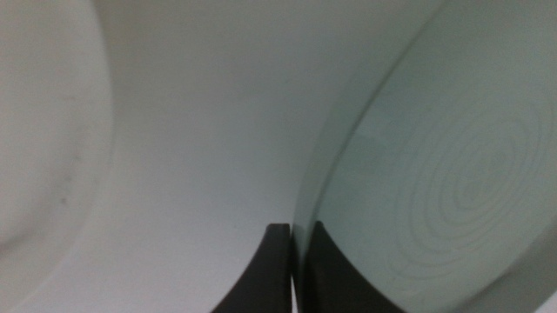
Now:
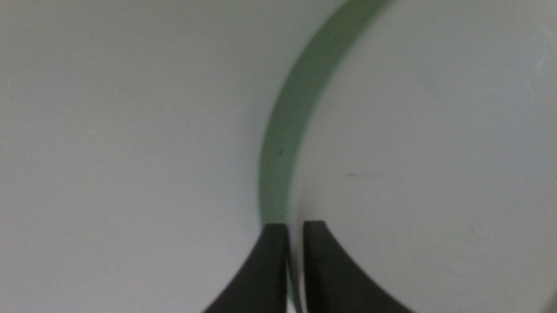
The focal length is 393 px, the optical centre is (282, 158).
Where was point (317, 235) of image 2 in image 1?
on the gripper
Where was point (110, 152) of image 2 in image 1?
[119, 172]
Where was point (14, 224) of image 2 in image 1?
[24, 251]
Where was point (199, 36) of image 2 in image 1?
[208, 44]
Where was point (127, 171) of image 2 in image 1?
[139, 190]
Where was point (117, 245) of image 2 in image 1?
[134, 263]
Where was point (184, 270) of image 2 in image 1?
[203, 282]
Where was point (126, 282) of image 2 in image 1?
[146, 297]
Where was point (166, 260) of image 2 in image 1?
[185, 273]
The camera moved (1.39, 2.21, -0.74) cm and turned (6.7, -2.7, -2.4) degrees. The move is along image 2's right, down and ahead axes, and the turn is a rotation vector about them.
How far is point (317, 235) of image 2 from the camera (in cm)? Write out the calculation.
Same point in image 1: it moves with the camera, so can't triangulate
Depth ≈ 10.3 cm
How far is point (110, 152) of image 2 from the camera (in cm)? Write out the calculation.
Same point in image 1: (119, 172)
Lens distortion: small
With the camera's turn undone = (119, 172) rotated by (-6.7, 2.7, 2.4) degrees = (137, 211)
Parallax in y = 211 − 152 = 59 px
Pixels from centre = 211 − 158 = 53 px
Depth = (focal length × move down − pixels from centre × move ahead) ÷ parallax = (393 × 2.21 − 53 × (-0.74)) ÷ 59 = (868.53 − (-39.22)) ÷ 59 = 907.75 ÷ 59 = 15.4 cm
